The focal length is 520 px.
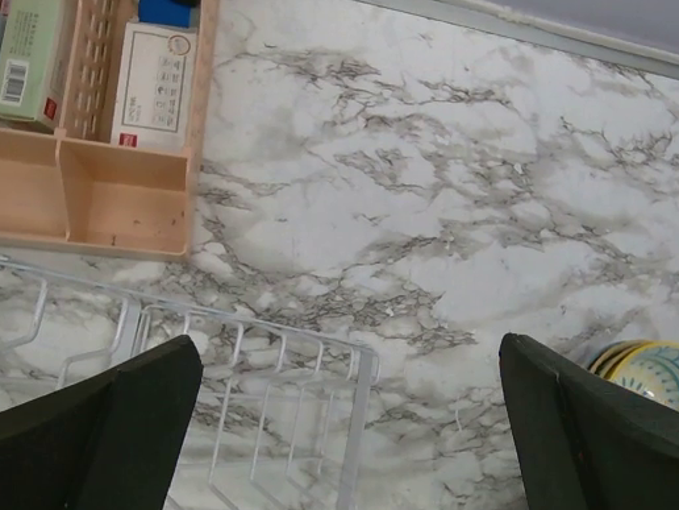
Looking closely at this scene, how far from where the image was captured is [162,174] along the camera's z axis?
40.9 cm

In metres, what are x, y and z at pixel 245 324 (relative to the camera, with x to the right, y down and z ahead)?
(-0.080, 0.060, 0.444)

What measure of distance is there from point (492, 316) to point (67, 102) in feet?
1.282

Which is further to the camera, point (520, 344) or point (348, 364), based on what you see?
point (348, 364)

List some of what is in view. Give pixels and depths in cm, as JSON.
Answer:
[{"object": "orange organiser", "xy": [67, 195], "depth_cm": 37.9}]

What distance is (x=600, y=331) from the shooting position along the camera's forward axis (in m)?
0.513

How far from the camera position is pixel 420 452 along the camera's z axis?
45.4cm

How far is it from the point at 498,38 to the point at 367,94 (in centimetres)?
16.5

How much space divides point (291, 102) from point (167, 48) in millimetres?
113

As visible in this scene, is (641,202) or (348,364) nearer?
(348,364)

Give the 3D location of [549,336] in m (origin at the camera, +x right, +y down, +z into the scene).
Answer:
(0.210, 0.082, 0.500)

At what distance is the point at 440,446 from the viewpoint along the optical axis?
459mm

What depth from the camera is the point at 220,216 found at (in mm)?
456

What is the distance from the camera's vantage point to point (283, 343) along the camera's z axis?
0.445m

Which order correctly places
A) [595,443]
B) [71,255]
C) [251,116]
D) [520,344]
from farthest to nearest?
[251,116] > [71,255] > [520,344] > [595,443]

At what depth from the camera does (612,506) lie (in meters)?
0.075

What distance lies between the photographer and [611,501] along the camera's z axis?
0.075 m

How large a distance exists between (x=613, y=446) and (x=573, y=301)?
48.0cm
